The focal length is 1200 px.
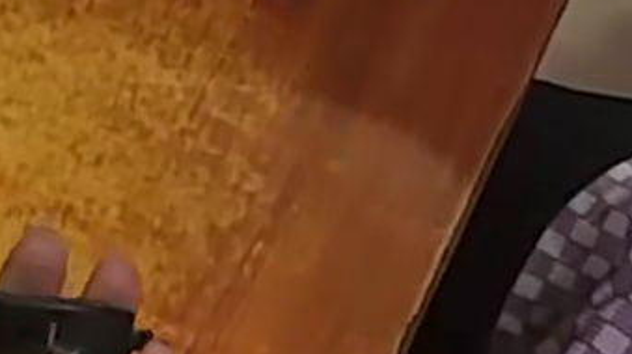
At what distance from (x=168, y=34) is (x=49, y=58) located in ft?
0.136

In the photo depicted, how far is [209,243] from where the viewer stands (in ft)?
1.272

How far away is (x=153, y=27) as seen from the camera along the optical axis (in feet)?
1.353

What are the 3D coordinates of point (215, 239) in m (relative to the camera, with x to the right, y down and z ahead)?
(-0.033, 0.020, 0.388)

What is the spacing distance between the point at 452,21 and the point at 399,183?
2.53 inches

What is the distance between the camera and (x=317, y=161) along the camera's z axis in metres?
0.400

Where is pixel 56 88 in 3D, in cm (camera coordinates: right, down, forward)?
(-8.8, -3.0, 40.1)

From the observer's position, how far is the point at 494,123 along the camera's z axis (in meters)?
0.406

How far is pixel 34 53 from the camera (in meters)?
0.405

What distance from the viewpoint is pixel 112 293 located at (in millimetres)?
336

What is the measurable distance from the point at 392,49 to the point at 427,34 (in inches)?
0.56

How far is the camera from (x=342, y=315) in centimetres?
38.6

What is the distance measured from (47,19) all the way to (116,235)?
8.2 centimetres

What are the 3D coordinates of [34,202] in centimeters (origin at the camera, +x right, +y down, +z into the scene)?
(-9.2, 0.8, 38.8)

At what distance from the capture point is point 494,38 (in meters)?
0.418

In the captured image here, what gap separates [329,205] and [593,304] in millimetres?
141

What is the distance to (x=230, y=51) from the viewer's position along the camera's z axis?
41.1 cm

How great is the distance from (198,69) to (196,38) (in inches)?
0.53
